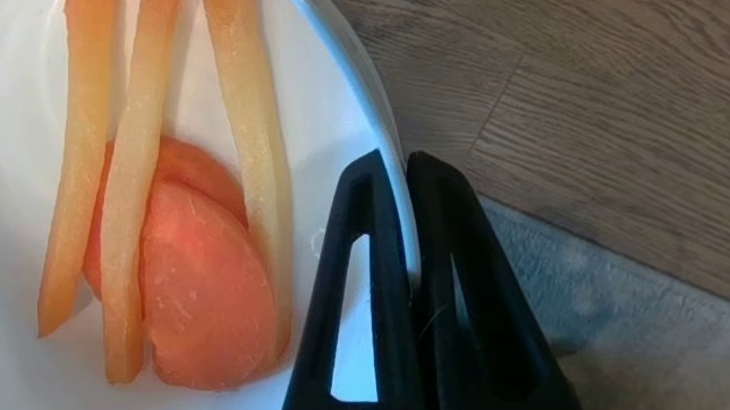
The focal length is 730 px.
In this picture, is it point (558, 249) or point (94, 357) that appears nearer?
point (94, 357)

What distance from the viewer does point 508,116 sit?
63.9 centimetres

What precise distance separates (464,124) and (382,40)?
0.104 meters

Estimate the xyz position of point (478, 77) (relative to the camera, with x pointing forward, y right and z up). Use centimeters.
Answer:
(62.4, 9.7, 10.8)

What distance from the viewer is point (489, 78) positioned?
624 mm

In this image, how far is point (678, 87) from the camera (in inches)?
24.15

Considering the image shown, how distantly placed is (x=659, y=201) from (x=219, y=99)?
606 millimetres

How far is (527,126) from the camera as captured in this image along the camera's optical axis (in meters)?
0.642

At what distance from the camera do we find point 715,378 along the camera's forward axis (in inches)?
29.91

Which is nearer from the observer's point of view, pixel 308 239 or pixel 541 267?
pixel 308 239

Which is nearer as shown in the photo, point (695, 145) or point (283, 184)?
point (283, 184)

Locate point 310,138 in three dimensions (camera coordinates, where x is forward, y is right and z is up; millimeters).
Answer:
(135, -10, 12)

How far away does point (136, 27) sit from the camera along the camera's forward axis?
0.434ft

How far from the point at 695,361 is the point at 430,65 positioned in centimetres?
41.6

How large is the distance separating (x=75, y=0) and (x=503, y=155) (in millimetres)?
556

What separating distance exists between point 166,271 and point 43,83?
4.8 centimetres

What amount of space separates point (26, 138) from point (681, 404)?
782 mm

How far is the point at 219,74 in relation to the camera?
0.129 meters

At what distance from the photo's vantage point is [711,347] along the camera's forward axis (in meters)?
0.741

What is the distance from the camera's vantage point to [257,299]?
0.463ft

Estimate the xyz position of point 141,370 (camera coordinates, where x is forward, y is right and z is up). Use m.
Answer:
(0.158, -0.048, -0.036)
